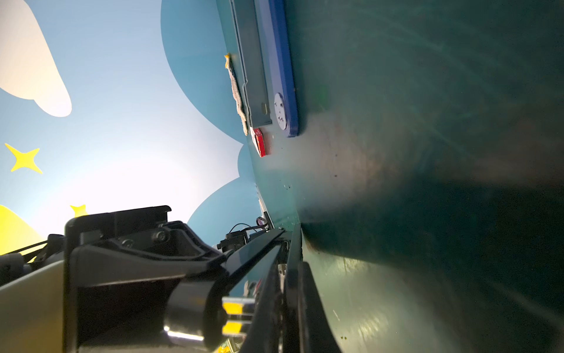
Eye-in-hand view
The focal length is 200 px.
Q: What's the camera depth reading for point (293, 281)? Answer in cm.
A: Estimated at 8.8 centimetres.
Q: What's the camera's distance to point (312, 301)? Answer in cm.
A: 6.9 centimetres.
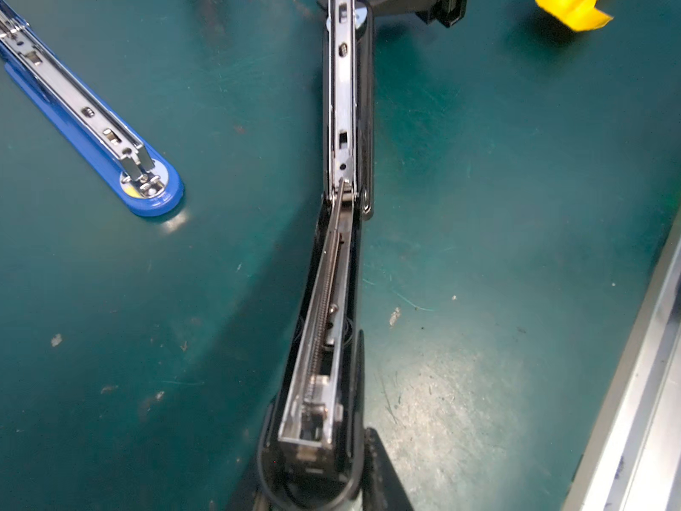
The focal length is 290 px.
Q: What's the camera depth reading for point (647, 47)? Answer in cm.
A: Estimated at 32.4 centimetres.
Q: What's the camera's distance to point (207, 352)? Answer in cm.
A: 14.6 centimetres.
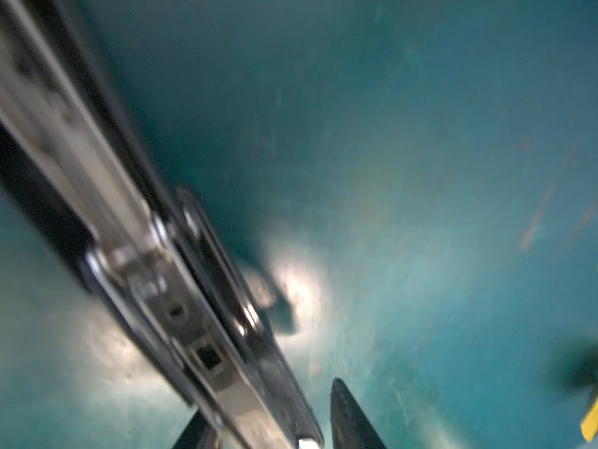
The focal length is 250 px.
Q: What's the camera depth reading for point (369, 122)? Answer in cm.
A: Estimated at 9.1 centimetres.
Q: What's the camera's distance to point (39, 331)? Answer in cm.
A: 6.7 centimetres.
